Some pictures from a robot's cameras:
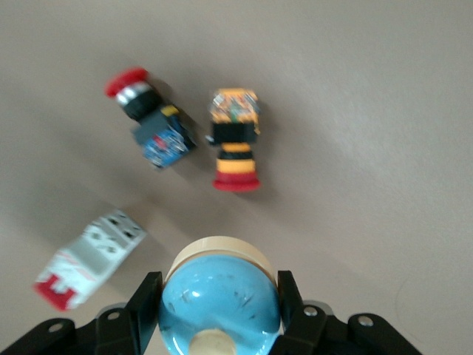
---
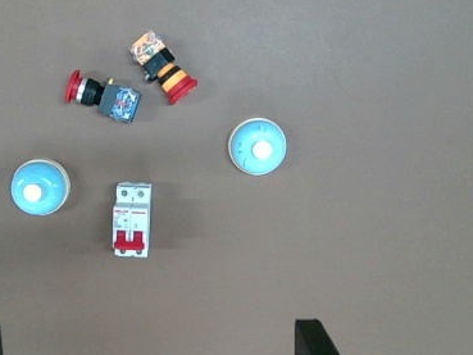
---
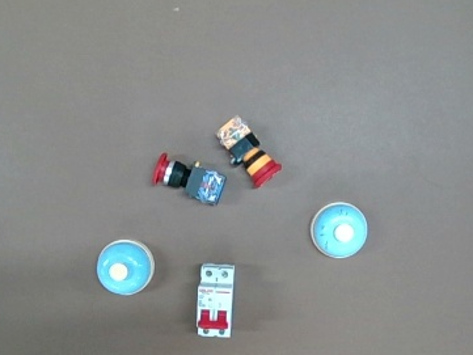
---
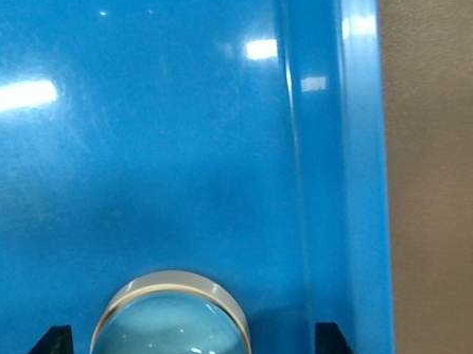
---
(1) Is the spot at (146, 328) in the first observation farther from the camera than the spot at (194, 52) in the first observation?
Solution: no
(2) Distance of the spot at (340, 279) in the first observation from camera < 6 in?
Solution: no
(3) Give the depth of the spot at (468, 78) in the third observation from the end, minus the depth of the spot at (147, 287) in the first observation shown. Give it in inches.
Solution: 17.6 in
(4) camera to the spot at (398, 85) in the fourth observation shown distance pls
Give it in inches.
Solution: 6.3 in
